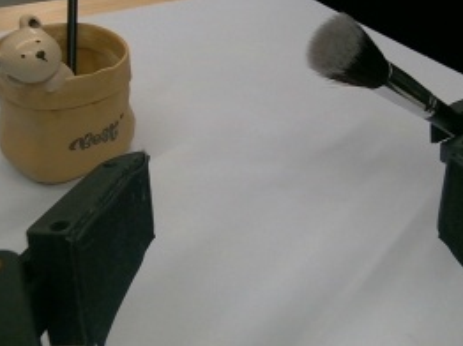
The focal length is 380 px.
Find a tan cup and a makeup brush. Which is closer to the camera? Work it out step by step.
Tan cup: pixel (64, 129), depth ≈ 22.3 cm
Makeup brush: pixel (345, 57), depth ≈ 13.5 cm
Depths: 13.5 < 22.3
Closer to the camera: makeup brush
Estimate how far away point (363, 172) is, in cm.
31.7
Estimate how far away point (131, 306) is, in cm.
20.1
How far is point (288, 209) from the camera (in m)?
0.272
